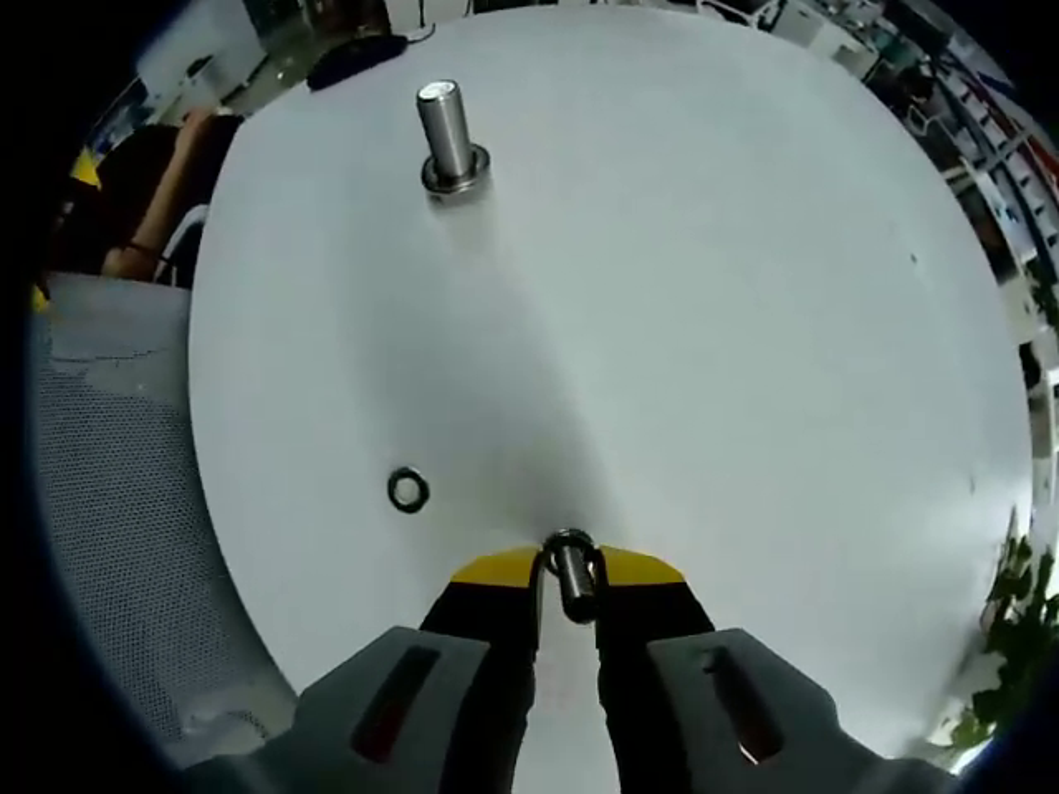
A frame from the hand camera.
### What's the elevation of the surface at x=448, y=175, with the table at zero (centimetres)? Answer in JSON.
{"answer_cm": 1.7}

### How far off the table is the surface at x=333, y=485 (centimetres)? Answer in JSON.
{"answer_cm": 0.0}

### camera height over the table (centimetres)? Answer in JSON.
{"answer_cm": 13.7}

